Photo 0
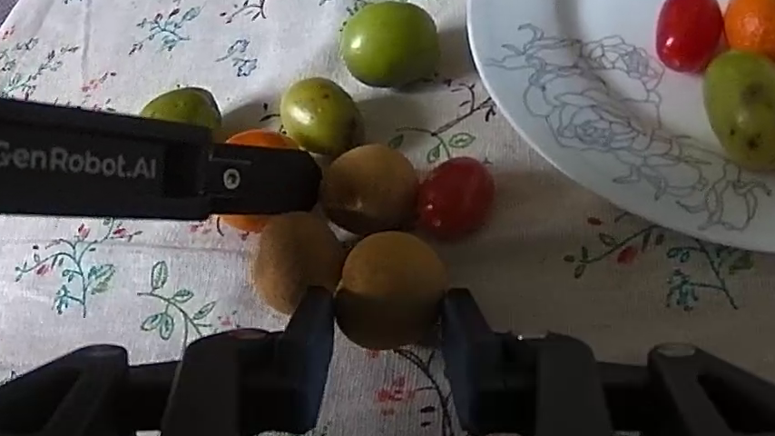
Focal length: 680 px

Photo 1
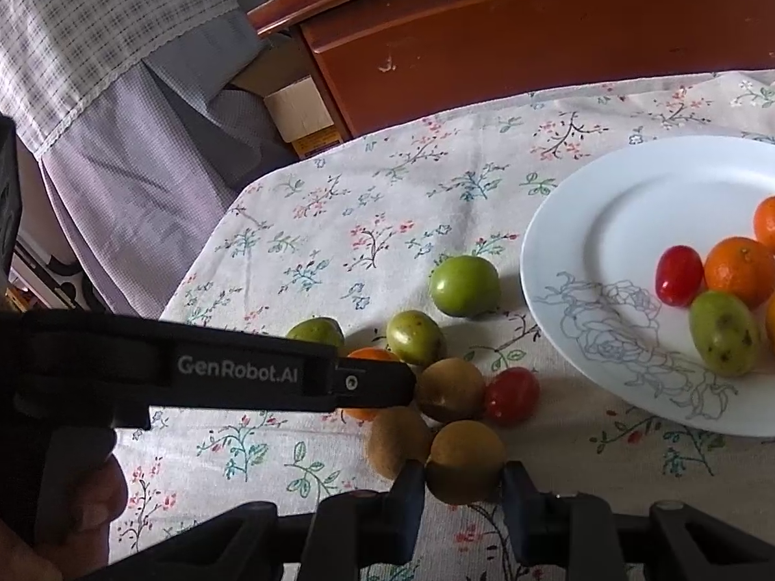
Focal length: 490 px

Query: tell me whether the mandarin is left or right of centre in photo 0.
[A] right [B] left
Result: A
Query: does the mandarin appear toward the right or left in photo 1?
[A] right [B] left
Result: A
